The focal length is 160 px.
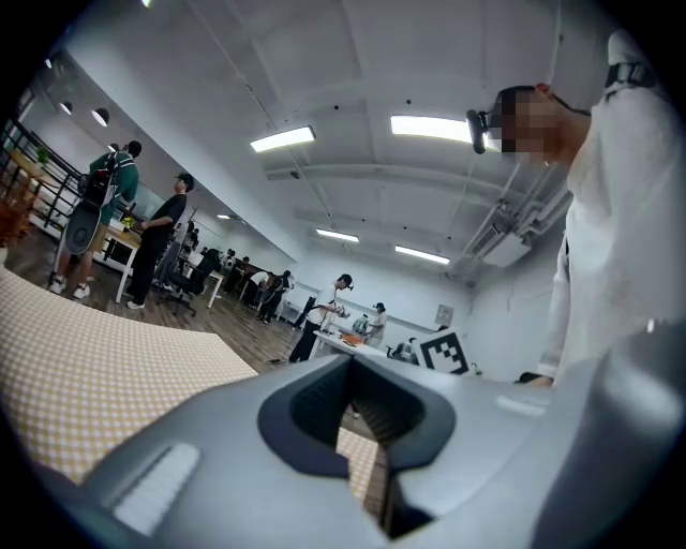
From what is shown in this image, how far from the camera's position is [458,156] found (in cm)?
174.0

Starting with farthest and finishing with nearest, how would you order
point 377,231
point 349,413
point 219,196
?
point 377,231, point 219,196, point 349,413

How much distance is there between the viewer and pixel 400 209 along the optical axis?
10.335 ft

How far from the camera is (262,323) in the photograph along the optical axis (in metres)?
3.510

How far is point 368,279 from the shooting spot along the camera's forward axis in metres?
4.569

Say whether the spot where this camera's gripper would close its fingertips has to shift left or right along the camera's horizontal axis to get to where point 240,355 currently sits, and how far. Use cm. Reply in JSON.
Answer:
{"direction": "left", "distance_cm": 138.4}

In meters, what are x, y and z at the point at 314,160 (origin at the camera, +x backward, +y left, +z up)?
(-2.801, 0.643, 2.252)

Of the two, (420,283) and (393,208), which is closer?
(393,208)

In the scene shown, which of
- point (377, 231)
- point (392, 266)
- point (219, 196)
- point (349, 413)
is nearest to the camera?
point (349, 413)

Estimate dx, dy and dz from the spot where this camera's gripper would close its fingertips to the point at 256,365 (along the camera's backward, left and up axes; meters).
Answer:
(-1.608, 1.143, -1.106)

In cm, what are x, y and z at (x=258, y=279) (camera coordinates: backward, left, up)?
(-452.7, 266.1, -18.5)

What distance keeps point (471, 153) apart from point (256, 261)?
6532mm

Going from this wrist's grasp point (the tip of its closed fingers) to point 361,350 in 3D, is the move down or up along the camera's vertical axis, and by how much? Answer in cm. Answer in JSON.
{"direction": "down", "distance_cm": 82.7}

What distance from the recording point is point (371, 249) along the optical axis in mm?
4564

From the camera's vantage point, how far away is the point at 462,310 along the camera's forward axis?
3767 mm

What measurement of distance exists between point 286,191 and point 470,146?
3.982 metres

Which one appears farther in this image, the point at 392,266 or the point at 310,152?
the point at 392,266

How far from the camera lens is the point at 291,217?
4.591 metres

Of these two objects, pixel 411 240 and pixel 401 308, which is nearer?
pixel 411 240

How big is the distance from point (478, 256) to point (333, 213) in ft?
11.548

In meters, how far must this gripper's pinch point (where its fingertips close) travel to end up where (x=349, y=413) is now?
2.060

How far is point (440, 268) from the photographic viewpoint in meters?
4.058

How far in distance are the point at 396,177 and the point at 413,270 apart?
2.678 metres

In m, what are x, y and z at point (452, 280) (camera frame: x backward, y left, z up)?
(-4.038, -2.957, -0.201)

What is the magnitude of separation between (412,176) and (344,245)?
111.25 inches

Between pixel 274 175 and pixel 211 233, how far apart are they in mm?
3620

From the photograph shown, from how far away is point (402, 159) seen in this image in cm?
218.8
